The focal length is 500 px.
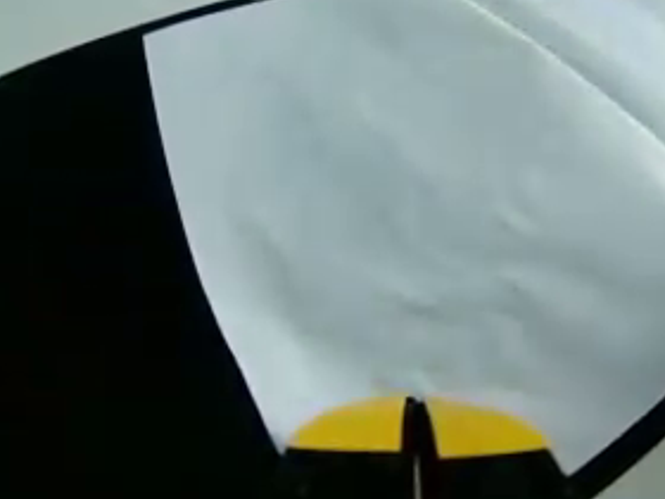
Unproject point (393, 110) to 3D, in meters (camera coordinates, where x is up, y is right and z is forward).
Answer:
(0.058, 0.025, 0.204)

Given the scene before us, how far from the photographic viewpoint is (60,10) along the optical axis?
0.318 meters

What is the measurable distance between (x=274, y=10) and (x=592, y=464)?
0.277m

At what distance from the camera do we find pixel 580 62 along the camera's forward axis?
213mm

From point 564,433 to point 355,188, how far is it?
0.108 metres

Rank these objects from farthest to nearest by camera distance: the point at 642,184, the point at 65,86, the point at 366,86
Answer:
the point at 65,86 > the point at 366,86 > the point at 642,184

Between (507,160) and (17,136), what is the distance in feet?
0.773

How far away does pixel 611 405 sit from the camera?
11.9 cm

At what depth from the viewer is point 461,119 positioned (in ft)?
0.642

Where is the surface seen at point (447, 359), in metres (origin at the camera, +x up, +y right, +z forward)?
(-0.031, 0.031, 0.135)

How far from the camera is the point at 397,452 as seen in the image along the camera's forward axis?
0.090 metres

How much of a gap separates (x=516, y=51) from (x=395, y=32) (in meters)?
0.065

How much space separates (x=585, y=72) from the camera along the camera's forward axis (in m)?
0.208

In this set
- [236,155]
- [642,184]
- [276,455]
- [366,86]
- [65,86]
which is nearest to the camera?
[276,455]

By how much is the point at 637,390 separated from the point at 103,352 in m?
0.159

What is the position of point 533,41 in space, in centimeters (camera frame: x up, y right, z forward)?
(10.6, 10.2, 22.6)

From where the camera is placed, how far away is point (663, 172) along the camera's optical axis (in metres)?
0.164

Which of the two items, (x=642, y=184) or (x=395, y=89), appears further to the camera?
(x=395, y=89)

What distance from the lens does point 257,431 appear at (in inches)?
5.05

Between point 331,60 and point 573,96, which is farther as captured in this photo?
point 331,60

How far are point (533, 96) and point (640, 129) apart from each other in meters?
0.051

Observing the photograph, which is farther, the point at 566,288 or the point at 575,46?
the point at 575,46

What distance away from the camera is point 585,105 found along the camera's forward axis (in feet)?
0.633
